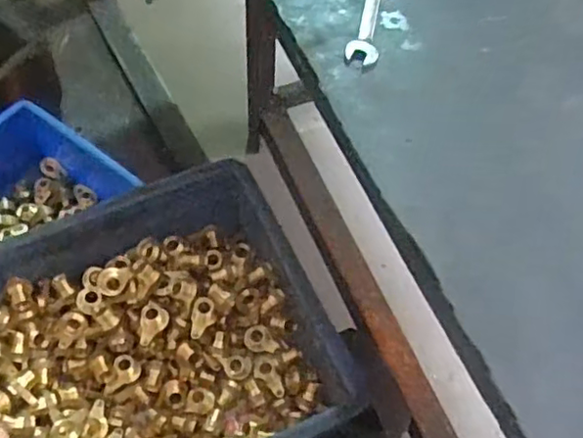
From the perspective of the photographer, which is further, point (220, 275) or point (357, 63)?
point (220, 275)

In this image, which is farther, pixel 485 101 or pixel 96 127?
pixel 96 127

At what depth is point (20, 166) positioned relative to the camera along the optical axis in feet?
3.307

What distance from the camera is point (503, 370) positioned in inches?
15.76

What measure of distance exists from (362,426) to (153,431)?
0.971 feet

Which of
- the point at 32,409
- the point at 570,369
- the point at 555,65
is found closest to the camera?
the point at 570,369

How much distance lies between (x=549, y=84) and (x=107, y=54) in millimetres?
812

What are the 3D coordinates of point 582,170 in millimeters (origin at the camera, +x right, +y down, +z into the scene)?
(228, -37, 508)

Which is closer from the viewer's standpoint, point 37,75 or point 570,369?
point 570,369

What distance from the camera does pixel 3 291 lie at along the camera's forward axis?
26.07 inches

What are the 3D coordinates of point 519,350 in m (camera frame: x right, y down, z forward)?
(0.148, 0.085, 0.409)

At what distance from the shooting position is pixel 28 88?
97.9cm

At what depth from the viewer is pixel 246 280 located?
70.4 centimetres

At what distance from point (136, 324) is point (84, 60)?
2.022 ft

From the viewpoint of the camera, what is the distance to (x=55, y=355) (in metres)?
0.687

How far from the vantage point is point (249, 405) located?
666 millimetres

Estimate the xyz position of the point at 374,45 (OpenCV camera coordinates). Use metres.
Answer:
(0.070, -0.147, 0.553)

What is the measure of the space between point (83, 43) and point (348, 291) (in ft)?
2.102

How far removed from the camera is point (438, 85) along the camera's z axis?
0.552 meters

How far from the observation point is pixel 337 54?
54.8 centimetres

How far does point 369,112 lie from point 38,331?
43.2 cm

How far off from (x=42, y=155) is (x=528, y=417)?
0.876 metres

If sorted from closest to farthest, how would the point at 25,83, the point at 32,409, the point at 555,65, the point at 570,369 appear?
the point at 570,369
the point at 555,65
the point at 32,409
the point at 25,83
